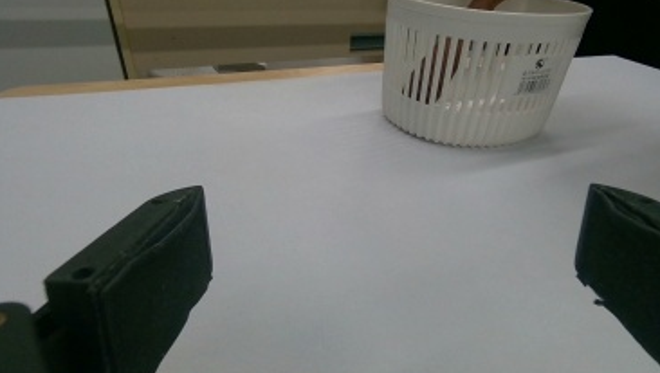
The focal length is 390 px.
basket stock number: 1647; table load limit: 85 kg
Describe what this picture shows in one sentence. Two dark gripper fingers are spread apart over a white tabletop, with a white slotted basket holding something brown near the back of the table.
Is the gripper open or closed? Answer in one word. Open
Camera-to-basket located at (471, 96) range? roughly 271 mm
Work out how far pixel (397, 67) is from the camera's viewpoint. roughly 297 mm
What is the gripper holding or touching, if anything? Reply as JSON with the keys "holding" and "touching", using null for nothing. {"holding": null, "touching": null}
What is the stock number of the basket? It is 1647
